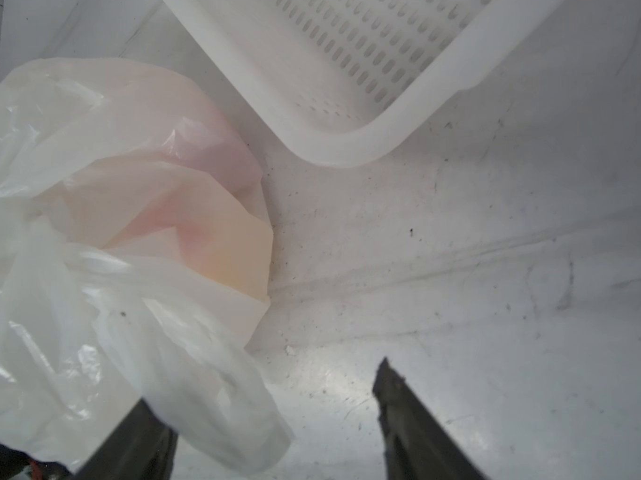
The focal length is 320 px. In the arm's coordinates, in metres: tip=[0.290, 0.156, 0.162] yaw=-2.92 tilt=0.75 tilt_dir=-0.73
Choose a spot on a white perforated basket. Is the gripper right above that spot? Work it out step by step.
White perforated basket: at (349, 22)
Going straight down, the gripper lands at: (281, 386)
Gap right in the image ≈ -0.013 m (measured in the arm's xy plane; from this camera angle, the point appears right of the landing spot)
Gap up in the image ≈ 0.202 m
Image right, in the arm's axes = (cos(yaw), sin(yaw)) = (cos(-2.92), sin(-2.92)) = (-0.976, -0.220)
Image up, in the arm's axes = (-sin(yaw), cos(yaw)) = (0.220, -0.976)
Move = gap right × image right + gap up × image up = -0.013 × (-0.976, -0.220) + 0.202 × (0.220, -0.976) = (0.057, -0.194) m
New position = tip + move = (0.290, 0.156) + (0.057, -0.194) = (0.347, -0.038) m
Distance to move = √(0.057² + (-0.194)²) = 0.202 m
Lined up (within 0.02 m)? 0.202 ≥ 0.02, so no
